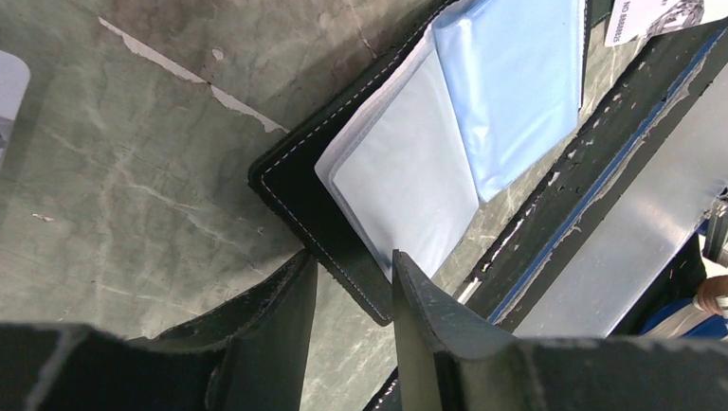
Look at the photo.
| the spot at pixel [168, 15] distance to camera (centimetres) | 9.5 |
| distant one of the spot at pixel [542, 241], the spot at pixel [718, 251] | spot at pixel [718, 251] |
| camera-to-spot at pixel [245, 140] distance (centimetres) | 12.2 |
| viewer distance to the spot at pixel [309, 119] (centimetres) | 12.4 |
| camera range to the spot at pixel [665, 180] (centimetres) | 38.5 |
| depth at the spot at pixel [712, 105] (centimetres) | 34.6 |
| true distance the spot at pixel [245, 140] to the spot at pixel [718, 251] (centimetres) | 101.4 |
